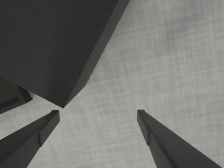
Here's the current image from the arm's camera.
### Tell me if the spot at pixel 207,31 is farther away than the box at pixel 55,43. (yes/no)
yes

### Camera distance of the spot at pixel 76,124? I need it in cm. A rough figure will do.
20 centimetres

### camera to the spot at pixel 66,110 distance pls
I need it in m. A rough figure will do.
0.20 metres

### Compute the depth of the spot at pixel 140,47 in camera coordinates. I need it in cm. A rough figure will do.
18 centimetres

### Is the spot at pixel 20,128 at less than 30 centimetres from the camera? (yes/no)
yes

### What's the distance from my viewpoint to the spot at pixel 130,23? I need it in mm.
174 millimetres

